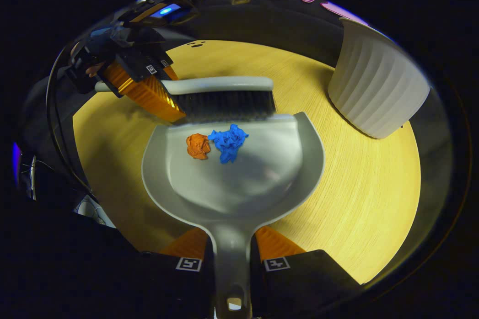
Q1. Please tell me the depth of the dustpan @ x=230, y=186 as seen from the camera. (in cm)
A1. Roughly 15.0 cm

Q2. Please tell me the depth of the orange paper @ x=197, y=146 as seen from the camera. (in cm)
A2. Roughly 16.6 cm

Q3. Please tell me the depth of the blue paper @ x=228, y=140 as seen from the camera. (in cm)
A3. Roughly 16.5 cm

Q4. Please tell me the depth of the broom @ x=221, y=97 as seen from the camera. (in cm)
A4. Roughly 15.4 cm

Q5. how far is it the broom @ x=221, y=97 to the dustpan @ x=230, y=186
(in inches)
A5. Roughly 4.4 in

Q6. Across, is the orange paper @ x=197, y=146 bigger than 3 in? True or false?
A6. False

